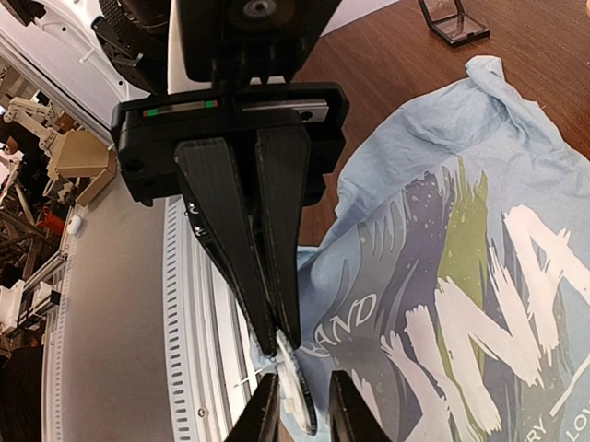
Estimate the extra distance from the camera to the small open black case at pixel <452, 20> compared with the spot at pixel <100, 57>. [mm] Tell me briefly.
By about 84 millimetres.
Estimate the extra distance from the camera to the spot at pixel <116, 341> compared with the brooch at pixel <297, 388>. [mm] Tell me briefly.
By about 293 millimetres.
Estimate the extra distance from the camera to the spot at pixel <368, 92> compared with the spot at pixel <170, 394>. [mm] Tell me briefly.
By about 88 millimetres.
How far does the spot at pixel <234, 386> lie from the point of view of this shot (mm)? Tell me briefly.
It's 280 millimetres away.
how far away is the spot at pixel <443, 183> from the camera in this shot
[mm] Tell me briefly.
It's roughly 274 millimetres from the lens.
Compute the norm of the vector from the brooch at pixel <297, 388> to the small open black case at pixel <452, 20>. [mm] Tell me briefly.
Around 524 millimetres.
